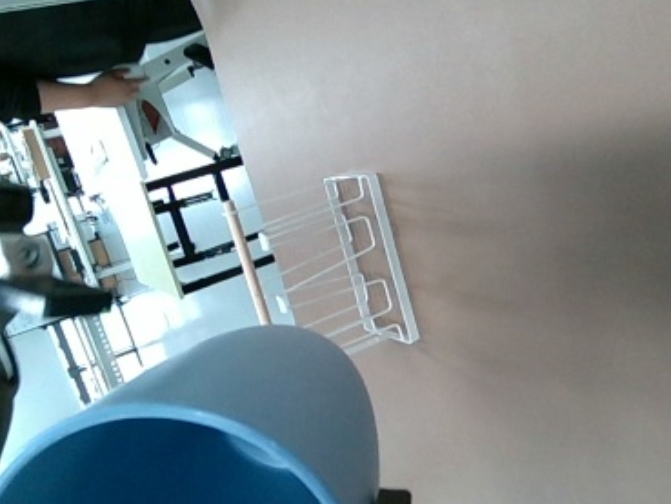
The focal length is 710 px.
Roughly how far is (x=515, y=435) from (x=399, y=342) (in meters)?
0.24

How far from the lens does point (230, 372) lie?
14.6cm

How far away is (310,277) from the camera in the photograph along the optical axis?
1.21 metres

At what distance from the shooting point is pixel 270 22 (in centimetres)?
102.3

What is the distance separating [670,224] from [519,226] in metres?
0.18

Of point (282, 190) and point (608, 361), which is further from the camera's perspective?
point (282, 190)

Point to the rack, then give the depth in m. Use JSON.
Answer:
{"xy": [360, 264], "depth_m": 1.013}

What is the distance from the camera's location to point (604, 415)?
0.64 metres

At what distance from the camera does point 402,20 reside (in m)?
0.73

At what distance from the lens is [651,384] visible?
0.57 m

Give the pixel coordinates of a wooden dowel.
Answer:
[248, 259]

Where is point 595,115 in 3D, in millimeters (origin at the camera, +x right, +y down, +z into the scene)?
(203, -107, 534)

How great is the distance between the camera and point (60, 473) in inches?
6.24

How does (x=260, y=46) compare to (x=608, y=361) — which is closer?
(x=608, y=361)

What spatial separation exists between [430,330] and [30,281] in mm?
620

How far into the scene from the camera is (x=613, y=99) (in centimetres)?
51.2

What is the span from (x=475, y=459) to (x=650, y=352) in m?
0.39

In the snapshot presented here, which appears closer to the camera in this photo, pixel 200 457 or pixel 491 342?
pixel 200 457

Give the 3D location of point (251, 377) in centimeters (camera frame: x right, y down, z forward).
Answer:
(-1.7, 2.5, 14.5)
